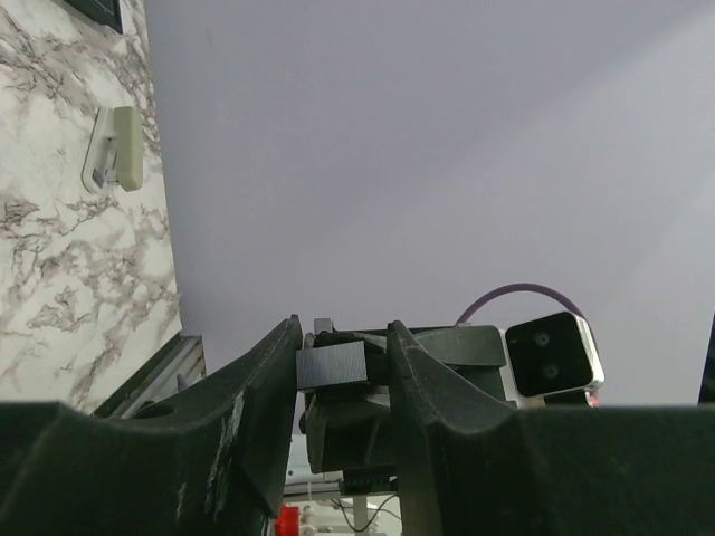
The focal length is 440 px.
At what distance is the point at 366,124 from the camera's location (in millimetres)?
699

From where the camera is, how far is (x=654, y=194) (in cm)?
73.2

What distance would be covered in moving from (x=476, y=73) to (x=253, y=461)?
73.1cm

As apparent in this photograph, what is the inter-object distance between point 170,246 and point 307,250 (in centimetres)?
21.4

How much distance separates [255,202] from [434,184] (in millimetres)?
294

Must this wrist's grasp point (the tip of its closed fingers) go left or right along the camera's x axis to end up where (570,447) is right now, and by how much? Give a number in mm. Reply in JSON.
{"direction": "right", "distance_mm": 22}

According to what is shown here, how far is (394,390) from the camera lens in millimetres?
104

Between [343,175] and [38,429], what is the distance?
27.57 inches

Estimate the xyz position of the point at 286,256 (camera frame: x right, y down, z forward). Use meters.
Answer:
(-0.124, -0.028, 0.732)

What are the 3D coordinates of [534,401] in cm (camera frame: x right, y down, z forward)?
(9.5, 7.0, 23.7)

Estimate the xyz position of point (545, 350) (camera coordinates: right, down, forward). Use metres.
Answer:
(0.102, 0.042, 0.239)

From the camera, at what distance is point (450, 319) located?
768 mm

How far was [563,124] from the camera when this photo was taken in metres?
0.705

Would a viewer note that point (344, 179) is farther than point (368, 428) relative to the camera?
Yes

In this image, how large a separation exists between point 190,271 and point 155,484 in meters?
0.723

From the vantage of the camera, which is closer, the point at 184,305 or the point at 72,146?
the point at 72,146

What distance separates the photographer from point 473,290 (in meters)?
0.761

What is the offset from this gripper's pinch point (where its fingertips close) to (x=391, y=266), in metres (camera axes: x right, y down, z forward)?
(0.059, -0.031, 0.595)

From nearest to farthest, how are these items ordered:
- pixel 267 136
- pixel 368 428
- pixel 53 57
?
pixel 368 428 < pixel 53 57 < pixel 267 136

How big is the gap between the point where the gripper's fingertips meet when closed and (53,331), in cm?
35.7

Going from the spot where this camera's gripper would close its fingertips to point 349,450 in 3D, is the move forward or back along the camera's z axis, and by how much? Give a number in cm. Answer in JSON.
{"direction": "forward", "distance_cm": 3.6}

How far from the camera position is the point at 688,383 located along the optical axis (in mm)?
815

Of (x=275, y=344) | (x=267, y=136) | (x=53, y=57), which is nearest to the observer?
(x=275, y=344)

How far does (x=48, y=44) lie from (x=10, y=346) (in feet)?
0.896

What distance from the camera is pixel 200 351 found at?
0.748 meters

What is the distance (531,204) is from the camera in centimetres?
73.1

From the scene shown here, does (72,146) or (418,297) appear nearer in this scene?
(72,146)
